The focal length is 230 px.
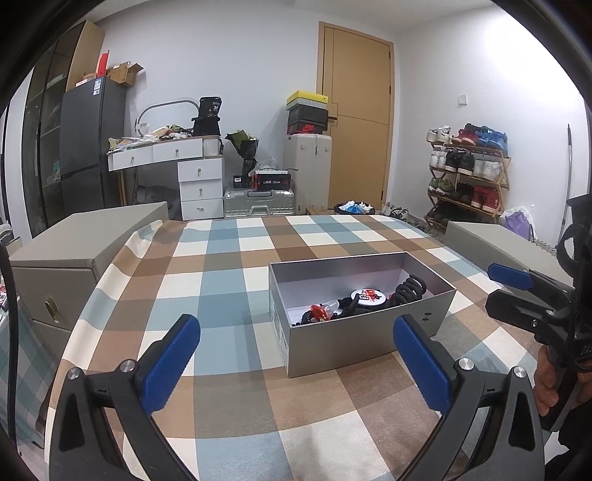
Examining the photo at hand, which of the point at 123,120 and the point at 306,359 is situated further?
the point at 123,120

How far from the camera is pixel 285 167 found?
1892 millimetres

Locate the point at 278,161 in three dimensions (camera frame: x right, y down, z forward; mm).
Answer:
(-170, -855, 2009)

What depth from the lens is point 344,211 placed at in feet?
4.191

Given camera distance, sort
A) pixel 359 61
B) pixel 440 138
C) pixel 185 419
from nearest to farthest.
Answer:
pixel 185 419, pixel 440 138, pixel 359 61

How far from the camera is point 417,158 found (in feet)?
6.214

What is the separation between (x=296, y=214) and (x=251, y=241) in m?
1.334

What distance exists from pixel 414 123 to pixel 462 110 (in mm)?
642

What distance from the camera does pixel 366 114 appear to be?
199.1 centimetres

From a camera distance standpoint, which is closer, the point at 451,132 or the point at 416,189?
the point at 451,132

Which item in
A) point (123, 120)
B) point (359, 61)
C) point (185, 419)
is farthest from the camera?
point (359, 61)

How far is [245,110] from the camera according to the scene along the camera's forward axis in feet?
5.692

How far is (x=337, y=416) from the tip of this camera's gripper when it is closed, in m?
0.100

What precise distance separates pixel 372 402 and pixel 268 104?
2210mm

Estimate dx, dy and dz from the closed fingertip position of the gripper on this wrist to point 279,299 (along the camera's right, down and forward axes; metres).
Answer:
(-0.013, 0.004, 0.055)

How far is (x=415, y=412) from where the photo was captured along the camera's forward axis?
0.450 ft

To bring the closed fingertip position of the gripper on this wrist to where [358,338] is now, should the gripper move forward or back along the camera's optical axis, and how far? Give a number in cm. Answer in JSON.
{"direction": "forward", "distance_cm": 4.5}

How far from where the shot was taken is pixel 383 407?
0.485ft

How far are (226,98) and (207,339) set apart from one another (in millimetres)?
2126

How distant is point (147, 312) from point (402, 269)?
337 millimetres

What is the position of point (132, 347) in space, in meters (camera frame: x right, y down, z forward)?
(-0.173, 0.100, 0.180)

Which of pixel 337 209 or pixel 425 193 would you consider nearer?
pixel 337 209

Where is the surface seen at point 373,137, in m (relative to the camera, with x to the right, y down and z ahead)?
(0.825, -1.238, 2.113)

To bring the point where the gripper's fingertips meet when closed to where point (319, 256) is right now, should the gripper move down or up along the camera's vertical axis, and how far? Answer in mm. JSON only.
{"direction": "up", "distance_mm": 28}

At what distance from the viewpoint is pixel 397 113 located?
2.008m

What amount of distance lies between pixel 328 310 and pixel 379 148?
8.003 feet

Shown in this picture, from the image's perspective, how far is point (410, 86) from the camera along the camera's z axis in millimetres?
1707
